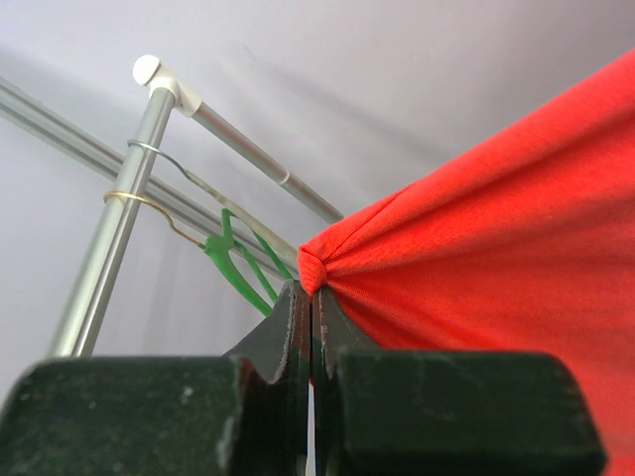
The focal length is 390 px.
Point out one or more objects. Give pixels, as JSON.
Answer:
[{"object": "silver hook", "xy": [164, 154]}, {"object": "green hanger", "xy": [238, 270]}]

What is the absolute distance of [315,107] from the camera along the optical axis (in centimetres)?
55.1

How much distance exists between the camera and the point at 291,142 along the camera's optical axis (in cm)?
59.2

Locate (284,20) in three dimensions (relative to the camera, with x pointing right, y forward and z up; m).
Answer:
(-0.041, 0.464, 0.264)

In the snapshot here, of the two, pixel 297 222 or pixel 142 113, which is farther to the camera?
pixel 297 222

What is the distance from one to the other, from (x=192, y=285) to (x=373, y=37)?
0.43 meters

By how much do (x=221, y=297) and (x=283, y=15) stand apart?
41.5cm

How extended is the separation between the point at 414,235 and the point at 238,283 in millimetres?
180

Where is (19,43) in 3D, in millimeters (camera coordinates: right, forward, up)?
(-362, 467, 238)

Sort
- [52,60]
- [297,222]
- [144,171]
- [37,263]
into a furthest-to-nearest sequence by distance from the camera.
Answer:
1. [297,222]
2. [52,60]
3. [37,263]
4. [144,171]

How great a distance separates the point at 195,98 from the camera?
38.6 centimetres

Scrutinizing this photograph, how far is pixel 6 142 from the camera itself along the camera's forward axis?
0.48m

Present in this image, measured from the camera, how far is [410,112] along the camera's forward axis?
565 mm

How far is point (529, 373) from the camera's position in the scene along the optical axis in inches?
1.30

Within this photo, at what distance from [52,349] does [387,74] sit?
0.49 m

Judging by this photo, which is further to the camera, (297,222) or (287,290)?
(297,222)

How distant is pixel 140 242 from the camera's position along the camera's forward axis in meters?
0.56

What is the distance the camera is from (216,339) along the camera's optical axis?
0.58 meters
